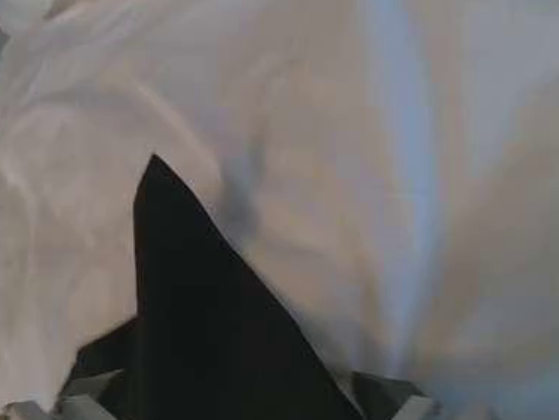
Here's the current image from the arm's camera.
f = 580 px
Q: Compute the depth difference, the point at x=3, y=276 minus the sleeve seen at x=194, y=310.
A: The camera's distance to the point at x=3, y=276 is greater than its distance to the sleeve seen at x=194, y=310 by 29.9 cm.
Q: I'd like to know the distance between the point at x=546, y=251 and the sleeve seen at x=194, y=310.
A: The estimated distance from the sleeve seen at x=194, y=310 to the point at x=546, y=251 is 14.2 cm.
Q: depth of the point at x=407, y=236
A: Looking through the camera, the point at x=407, y=236 is about 20.8 cm away.
Q: Range to the point at x=454, y=383?
A: The depth at the point at x=454, y=383 is 17.5 cm.
